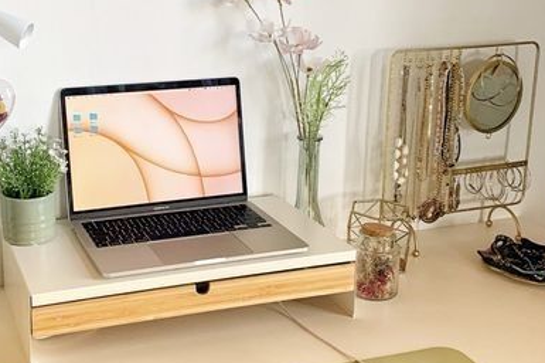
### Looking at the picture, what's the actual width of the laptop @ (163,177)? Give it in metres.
0.34 meters.

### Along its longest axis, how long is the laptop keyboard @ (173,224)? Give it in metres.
0.25 meters.

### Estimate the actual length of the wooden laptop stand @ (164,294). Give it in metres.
0.46 meters.

